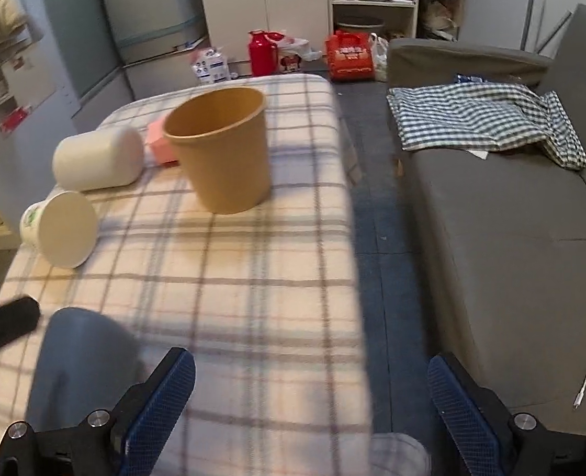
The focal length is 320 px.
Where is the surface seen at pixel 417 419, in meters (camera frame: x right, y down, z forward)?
(0.255, 0.375, 0.557)

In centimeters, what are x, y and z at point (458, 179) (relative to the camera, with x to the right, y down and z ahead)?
(33.2, -12.5, 58.8)

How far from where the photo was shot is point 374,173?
3.543ft

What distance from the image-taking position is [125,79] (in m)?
1.713

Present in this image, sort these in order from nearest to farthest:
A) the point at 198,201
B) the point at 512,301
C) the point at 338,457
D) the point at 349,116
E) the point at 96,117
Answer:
1. the point at 338,457
2. the point at 198,201
3. the point at 512,301
4. the point at 349,116
5. the point at 96,117

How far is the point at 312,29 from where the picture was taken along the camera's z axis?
1547mm

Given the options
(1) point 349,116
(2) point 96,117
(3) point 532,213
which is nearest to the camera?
(3) point 532,213

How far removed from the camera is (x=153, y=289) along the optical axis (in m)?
0.244

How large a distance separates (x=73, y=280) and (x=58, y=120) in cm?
143.9

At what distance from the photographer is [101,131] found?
11.95 inches

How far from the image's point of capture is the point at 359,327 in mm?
208

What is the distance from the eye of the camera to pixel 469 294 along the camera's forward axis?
0.435 metres

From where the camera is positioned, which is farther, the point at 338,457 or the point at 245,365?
the point at 245,365

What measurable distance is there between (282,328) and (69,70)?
181.6cm

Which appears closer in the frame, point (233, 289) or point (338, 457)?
point (338, 457)

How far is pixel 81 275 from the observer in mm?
263

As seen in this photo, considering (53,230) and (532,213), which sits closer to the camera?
(53,230)

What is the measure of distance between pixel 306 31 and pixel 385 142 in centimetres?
92.3

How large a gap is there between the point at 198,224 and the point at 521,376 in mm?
455

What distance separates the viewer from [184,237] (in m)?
0.277

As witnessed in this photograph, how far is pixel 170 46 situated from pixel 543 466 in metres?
2.081

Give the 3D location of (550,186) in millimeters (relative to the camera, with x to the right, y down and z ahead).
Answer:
(579, -132, 557)

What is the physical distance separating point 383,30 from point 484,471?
2145mm
